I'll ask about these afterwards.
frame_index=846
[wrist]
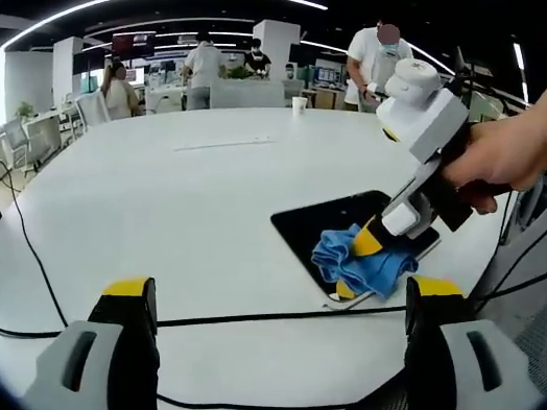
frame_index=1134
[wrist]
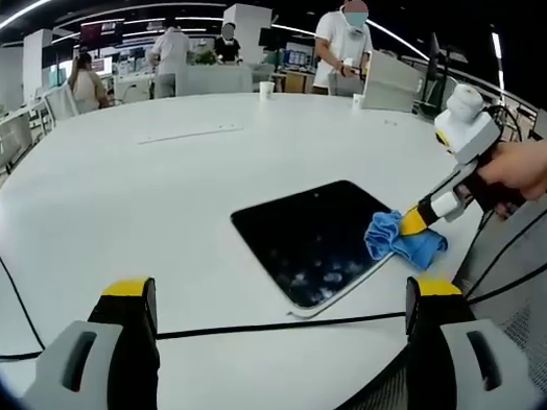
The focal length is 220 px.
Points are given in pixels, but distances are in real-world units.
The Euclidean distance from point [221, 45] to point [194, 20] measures 190.3 centimetres.
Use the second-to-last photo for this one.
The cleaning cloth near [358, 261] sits 21.4 centimetres from the camera.
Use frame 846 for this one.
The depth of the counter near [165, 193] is 35.6 centimetres.
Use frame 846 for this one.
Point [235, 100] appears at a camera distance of 110.4 centimetres.
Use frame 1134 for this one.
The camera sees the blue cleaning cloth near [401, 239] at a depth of 24.6 centimetres.
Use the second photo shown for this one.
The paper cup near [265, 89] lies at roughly 93.7 centimetres from the camera.
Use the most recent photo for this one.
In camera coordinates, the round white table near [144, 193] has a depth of 31.4 centimetres.
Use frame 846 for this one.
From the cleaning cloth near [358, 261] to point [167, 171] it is 40.1 centimetres.
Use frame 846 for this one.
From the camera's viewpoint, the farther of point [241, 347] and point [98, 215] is point [98, 215].
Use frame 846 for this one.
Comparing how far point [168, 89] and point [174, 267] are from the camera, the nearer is point [174, 267].
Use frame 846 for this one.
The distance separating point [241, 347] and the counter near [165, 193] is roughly 29.1 centimetres.
